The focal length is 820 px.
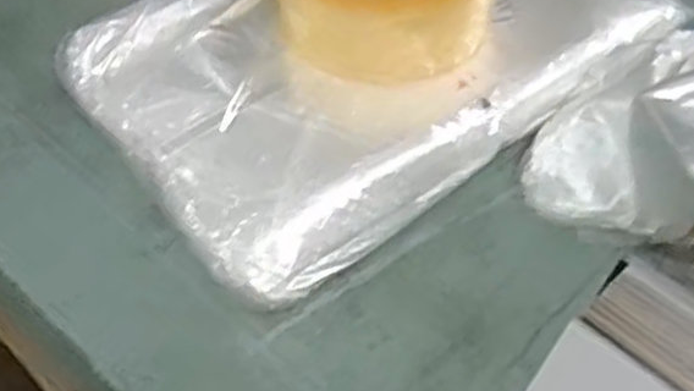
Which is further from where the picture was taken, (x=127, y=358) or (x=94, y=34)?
(x=94, y=34)

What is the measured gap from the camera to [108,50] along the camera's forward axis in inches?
19.64

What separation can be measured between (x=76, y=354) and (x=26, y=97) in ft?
0.684

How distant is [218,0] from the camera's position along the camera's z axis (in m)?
0.527

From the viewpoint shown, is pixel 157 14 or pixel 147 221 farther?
pixel 157 14

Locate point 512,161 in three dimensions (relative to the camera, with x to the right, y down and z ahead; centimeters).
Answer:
(9.6, -2.0, 48.6)

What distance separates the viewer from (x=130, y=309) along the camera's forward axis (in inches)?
16.99

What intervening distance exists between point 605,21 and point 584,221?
142 millimetres

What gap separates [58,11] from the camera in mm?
618

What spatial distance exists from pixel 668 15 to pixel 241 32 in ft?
0.880

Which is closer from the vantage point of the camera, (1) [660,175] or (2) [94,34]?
(1) [660,175]

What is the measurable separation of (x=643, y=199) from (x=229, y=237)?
8.38 inches

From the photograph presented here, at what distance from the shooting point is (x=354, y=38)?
19.76 inches

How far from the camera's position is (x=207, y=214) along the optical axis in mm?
433

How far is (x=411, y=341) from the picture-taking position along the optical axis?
1.371 ft

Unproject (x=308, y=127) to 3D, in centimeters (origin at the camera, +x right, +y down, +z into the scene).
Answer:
(-2.2, -3.8, 46.0)

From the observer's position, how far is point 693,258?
436 millimetres

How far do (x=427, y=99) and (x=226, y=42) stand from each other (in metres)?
0.132

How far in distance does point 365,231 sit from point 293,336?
0.224 ft

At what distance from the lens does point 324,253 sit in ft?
1.423

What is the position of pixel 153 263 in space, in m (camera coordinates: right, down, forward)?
(-0.105, 0.037, 0.444)
